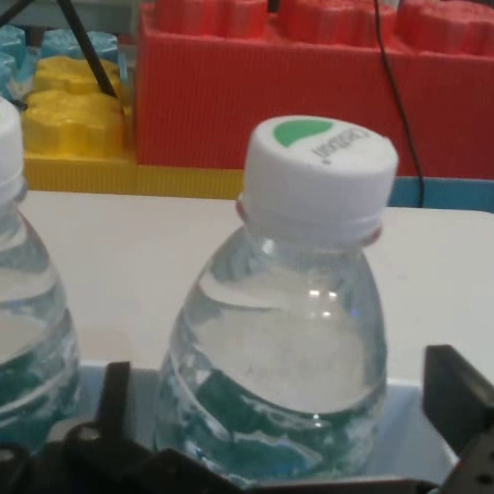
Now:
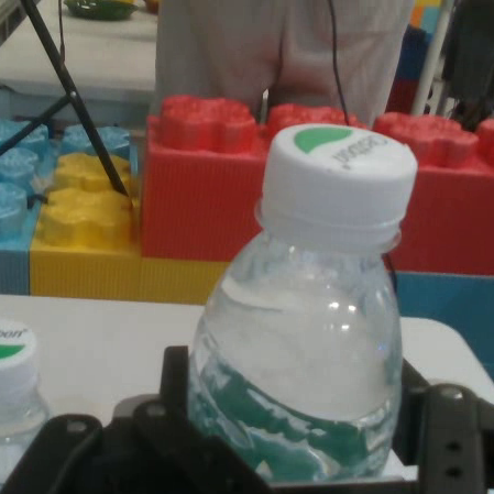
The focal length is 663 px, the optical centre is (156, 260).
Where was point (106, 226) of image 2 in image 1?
[95, 129]
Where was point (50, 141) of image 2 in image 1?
[28, 48]
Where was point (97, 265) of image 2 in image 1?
[86, 175]
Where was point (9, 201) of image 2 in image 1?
out of view
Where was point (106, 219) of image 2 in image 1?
[95, 122]
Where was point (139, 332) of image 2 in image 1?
[144, 228]
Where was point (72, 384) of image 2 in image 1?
[65, 284]
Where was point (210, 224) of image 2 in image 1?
[215, 125]
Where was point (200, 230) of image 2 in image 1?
[204, 132]
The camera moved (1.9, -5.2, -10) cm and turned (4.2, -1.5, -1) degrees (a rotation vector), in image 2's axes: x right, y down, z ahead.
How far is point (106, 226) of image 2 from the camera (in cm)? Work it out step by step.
In image 1: (95, 129)
Lens distortion: small
Without the rotation = (95, 129) rotated by (-4.2, 1.5, 1) degrees = (115, 178)
Shift in y = 178 - 226 = -48 px
Pixels from centre = 178 - 260 = -82 px
Depth = (focal length × move down - pixels from centre × move ahead) / shift = (663 × (-5.2) - (-82) × (-10)) / (-48) = (-3447.6 - 820) / (-48) = -4267.6 / (-48) = 88.9 cm
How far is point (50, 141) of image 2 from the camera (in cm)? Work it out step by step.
In image 1: (28, 48)
Lens distortion: small
Without the rotation = (28, 48) rotated by (-4.2, 1.5, 1) degrees = (52, 99)
Shift in y = 99 - 141 = -42 px
Pixels from centre = 99 - 260 = -161 px
Depth = (focal length × move down - pixels from centre × move ahead) / shift = (663 × (-5.2) - (-161) × (-10)) / (-42) = (-3447.6 - 1610) / (-42) = -5057.6 / (-42) = 120.4 cm
